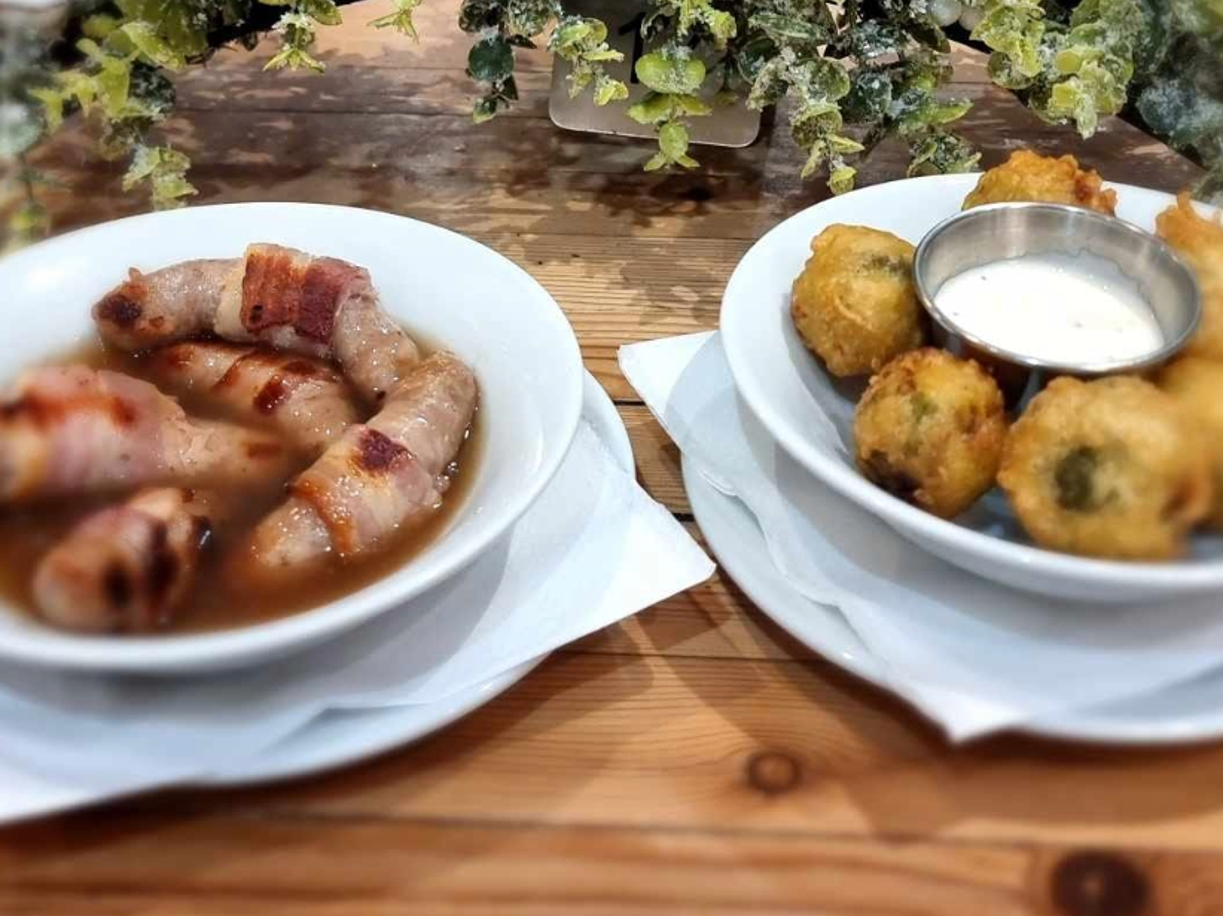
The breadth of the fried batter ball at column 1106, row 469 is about 4.7 cm.
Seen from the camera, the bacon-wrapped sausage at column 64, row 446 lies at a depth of 36.2 cm.
